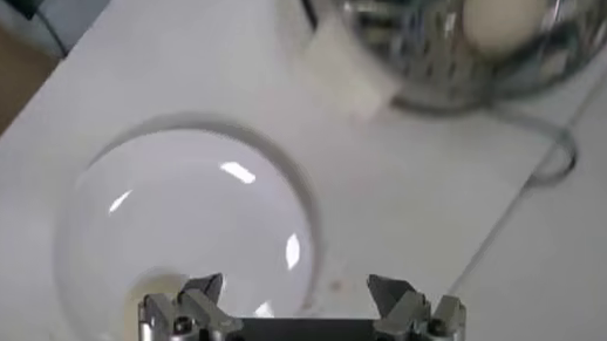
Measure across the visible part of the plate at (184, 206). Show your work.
Physical span ≈ 30.5 cm
Edges: (59, 290), (296, 193)
Span in the image = √((296 − 59)² + (290 − 193)²) = 256 px
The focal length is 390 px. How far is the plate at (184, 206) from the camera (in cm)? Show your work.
Distance from the camera = focal length × physical span ÷ span in the image = 390 × 30.5 ÷ 256 = 46.5 cm
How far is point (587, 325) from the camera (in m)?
0.604
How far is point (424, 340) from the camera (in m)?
0.149
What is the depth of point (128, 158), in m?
0.459
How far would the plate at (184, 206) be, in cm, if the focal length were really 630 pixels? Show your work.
Distance from the camera = focal length × physical span ÷ span in the image = 630 × 30.5 ÷ 256 = 75.1 cm
